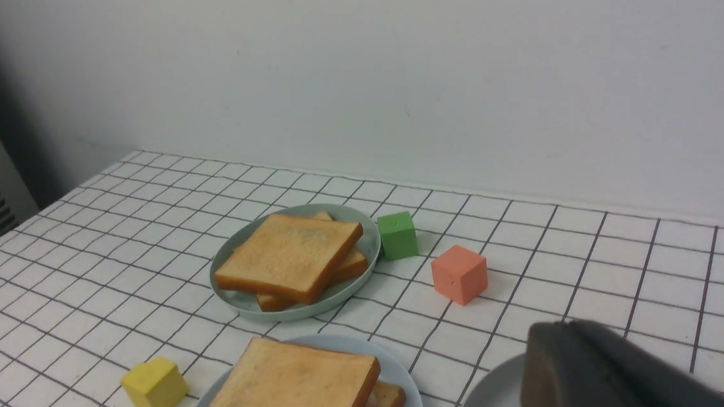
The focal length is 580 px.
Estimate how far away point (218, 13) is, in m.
0.71
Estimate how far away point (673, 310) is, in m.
0.47
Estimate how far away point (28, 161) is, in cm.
123.5
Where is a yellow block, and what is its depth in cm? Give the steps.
Position in the image: (152, 382)
Edges: (135, 405), (175, 365)
Span in pixels = √((175 − 135)² + (405 − 365)²) = 57 px
Actual span ≈ 4.9 cm
Distance from the camera = focal length × actual span / span in pixels = 580 × 4.9 / 57 = 49.9 cm
